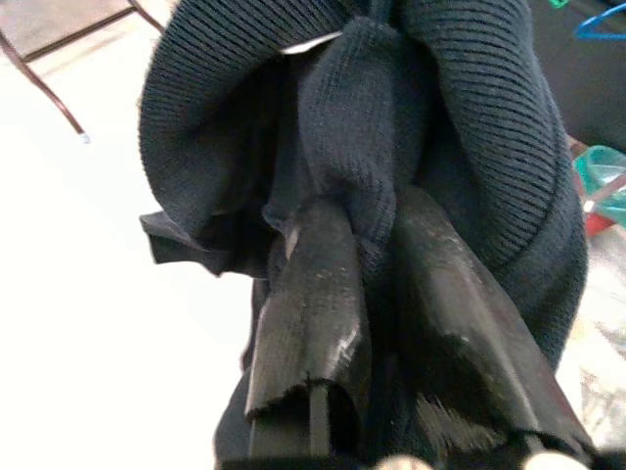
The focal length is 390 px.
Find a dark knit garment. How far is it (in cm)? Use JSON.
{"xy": [353, 100], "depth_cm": 7.7}
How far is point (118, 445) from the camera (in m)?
0.654
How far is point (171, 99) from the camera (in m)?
0.083
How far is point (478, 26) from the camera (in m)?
0.067
